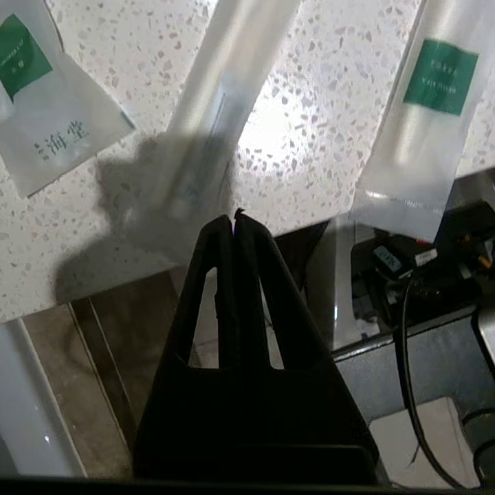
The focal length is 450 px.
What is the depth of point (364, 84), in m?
0.215
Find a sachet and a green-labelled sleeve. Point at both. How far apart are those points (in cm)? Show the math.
Sachet: pixel (31, 104), depth ≈ 20.0 cm
Green-labelled sleeve: pixel (420, 117), depth ≈ 20.5 cm
Difference in the image plane ≈ 17.7 cm
Depth difference = 20.5 − 20.0 = 0.5 cm
Straight-line distance = √(difference in the image plane² + depth difference²) = √(17.7² + 0.5²) = 17.7 cm
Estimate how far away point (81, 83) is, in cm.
20.8
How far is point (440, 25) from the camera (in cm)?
19.8
